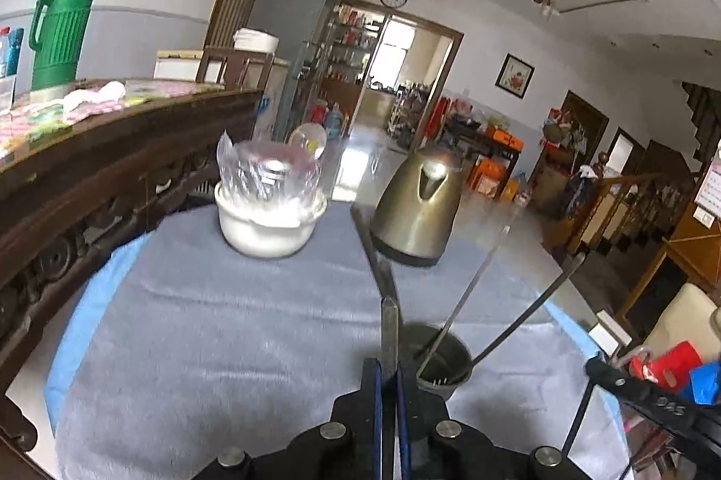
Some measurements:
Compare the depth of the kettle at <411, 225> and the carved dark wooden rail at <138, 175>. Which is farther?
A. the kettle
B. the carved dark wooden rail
A
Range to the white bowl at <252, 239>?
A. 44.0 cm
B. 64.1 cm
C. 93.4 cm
A
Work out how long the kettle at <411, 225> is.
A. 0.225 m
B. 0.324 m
A
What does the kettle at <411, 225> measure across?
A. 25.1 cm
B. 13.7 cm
B
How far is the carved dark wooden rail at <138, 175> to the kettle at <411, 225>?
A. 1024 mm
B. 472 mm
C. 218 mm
B
